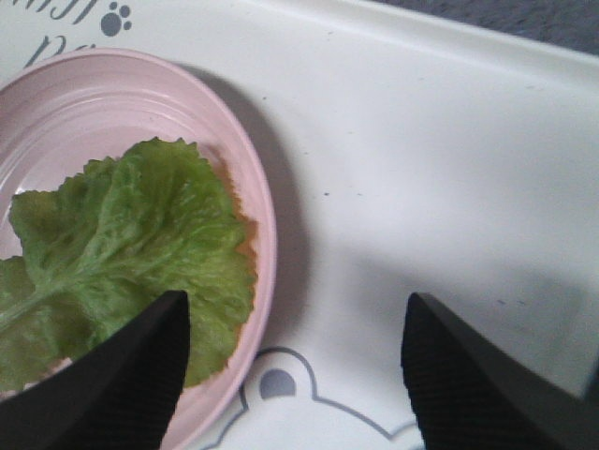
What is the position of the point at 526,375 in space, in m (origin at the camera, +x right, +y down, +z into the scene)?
(0.039, 0.028, 0.081)

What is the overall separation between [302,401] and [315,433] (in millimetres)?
14

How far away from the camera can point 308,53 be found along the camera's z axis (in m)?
0.225

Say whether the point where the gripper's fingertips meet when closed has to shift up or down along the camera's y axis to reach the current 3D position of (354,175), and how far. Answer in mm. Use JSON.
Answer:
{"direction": "up", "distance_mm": 46}

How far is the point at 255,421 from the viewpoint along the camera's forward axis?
0.207m

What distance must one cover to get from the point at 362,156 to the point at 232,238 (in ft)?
0.228

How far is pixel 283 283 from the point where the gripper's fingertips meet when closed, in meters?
0.094

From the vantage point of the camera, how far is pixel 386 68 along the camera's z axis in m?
0.213

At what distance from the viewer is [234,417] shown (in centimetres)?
21.0

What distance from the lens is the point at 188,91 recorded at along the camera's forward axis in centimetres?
22.9

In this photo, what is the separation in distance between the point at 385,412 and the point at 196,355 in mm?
84

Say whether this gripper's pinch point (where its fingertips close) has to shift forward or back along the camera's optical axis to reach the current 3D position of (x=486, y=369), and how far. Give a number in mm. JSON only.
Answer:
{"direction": "back", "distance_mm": 39}

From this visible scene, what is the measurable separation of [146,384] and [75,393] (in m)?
0.019

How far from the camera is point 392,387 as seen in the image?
193mm

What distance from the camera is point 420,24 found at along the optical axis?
0.684ft

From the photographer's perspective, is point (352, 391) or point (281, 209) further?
point (281, 209)

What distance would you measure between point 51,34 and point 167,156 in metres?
0.132

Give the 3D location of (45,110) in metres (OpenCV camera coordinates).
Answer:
(-0.142, -0.057, 0.262)

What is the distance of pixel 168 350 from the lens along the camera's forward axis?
10.1cm

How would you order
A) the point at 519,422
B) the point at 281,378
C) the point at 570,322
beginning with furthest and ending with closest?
the point at 281,378 → the point at 570,322 → the point at 519,422

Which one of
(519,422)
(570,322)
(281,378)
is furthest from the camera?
(281,378)

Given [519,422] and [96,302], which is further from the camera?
[96,302]

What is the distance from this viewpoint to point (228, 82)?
0.235 meters

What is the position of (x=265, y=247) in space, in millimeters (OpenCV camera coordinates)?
(-15, 16, 203)

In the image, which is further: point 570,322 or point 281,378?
point 281,378

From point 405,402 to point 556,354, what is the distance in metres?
0.061

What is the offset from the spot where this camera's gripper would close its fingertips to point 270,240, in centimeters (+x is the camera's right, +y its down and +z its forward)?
(-1.3, -1.7, 8.2)
